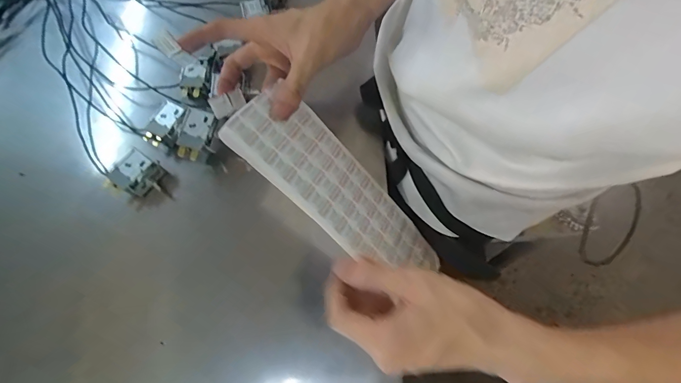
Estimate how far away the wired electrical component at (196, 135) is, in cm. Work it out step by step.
Opposite edges: (194, 107), (194, 161)
Real size: about 5.8 cm
Apparent size = 161 - 107 = 54 px
Focal length: about 370 px
Depth = focal length * real size / apparent size = 370 * 5.8 / 54 = 39.7 cm
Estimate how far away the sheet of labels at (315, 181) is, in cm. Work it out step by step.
Opposite edges: (246, 104), (434, 270)
Real size: about 25.8 cm
Apparent size = sqrt((434 - 246)^2 + (270 - 104)^2) = 251 px
Depth = focal length * real size / apparent size = 370 * 25.8 / 251 = 38.0 cm
